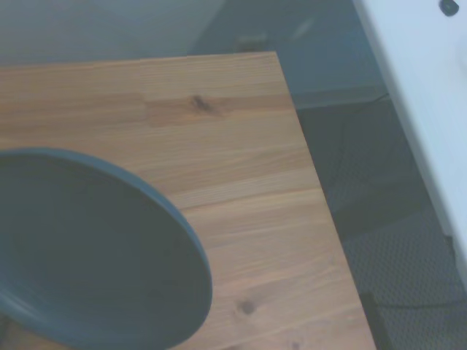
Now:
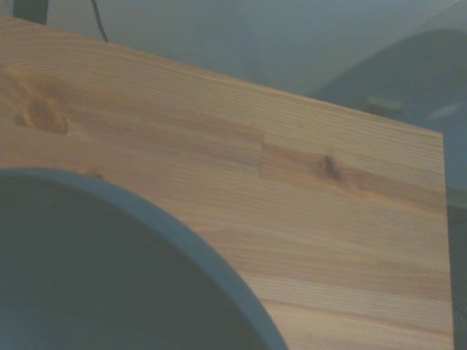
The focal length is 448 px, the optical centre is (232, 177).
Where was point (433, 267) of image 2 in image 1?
[294, 147]
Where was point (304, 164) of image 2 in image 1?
[180, 107]
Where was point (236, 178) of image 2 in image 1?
[134, 133]
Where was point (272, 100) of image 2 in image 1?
[140, 68]
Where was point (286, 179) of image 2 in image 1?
[171, 122]
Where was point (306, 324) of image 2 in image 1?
[217, 213]
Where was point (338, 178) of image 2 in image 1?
[208, 109]
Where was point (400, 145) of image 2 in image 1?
[246, 70]
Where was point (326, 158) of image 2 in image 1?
[195, 97]
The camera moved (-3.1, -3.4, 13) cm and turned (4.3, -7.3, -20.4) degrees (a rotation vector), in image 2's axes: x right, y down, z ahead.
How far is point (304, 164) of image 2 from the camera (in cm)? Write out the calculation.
Same point in image 1: (180, 107)
Lens distortion: small
Without the rotation = (180, 107) rotated by (-4.3, 7.3, 20.4) degrees = (258, 137)
Disparity in x = 258 − 304 = -46 px
Pixels from centre = 258 − 232 = 26 px
Depth = (focal length × move right − pixels from centre × move ahead) ÷ disparity = (448 × (-3.1) − 26 × 13) ÷ (-46) = (-1388.8 − 338) ÷ (-46) = -1726.8 ÷ (-46) = 37.5 cm
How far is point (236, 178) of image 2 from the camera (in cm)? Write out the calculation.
Same point in image 1: (134, 133)
Lens distortion: small
Without the rotation = (134, 133) rotated by (-4.3, 7.3, 20.4) degrees = (207, 146)
Disparity in y = 146 − 178 = -32 px
Pixels from centre = 146 − 177 = -31 px
Depth = (focal length × move down − pixels from centre × move ahead) ÷ disparity = (448 × (-3.4) − (-31) × 13) ÷ (-32) = (-1523.2 − (-403)) ÷ (-32) = -1120.2 ÷ (-32) = 35.0 cm
